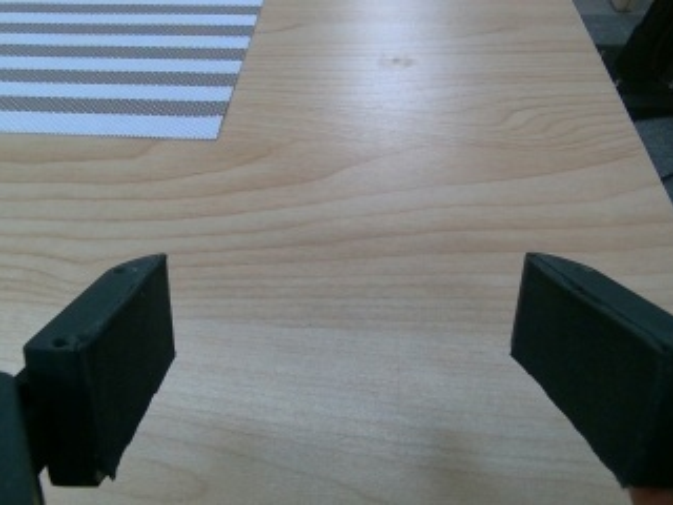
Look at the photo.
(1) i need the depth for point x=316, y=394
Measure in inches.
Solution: 5.1
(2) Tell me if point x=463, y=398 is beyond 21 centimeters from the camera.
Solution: no
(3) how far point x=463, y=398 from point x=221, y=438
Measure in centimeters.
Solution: 6.8
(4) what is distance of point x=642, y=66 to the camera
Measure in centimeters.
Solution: 130.4
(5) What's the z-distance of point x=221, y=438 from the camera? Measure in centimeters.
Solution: 12.3
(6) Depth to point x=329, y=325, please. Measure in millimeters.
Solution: 143
